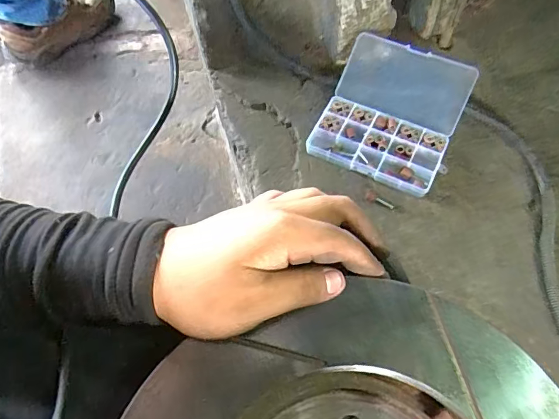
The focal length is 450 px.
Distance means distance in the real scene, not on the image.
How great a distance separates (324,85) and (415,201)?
0.216 metres

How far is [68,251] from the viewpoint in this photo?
0.237 metres

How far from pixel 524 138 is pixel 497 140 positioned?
0.038 meters

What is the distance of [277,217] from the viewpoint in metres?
0.229

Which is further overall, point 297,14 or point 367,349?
point 297,14

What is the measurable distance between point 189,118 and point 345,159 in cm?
45.7

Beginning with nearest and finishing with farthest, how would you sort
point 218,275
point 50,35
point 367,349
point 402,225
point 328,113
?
point 218,275 → point 367,349 → point 402,225 → point 328,113 → point 50,35

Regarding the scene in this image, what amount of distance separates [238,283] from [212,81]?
0.541 m

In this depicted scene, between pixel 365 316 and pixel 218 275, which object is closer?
pixel 218 275

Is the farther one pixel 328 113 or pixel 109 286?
pixel 328 113

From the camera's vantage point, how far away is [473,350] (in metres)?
0.241

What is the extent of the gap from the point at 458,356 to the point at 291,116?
461 mm

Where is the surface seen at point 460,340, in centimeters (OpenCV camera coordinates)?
(9.8, 7.1, 24.3)

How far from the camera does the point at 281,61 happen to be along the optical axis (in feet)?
2.242

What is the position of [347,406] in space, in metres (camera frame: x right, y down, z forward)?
(0.040, 0.116, 0.264)

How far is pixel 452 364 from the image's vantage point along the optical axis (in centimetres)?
23.8

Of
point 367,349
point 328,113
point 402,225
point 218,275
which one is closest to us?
point 218,275

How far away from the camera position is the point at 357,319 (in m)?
0.247

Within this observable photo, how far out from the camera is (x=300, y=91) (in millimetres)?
661

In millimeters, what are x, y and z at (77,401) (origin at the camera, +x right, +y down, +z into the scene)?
(-109, 103, 241)

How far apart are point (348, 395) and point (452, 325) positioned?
2.91 inches

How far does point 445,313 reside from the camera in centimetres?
24.7

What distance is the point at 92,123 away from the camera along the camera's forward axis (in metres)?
0.959
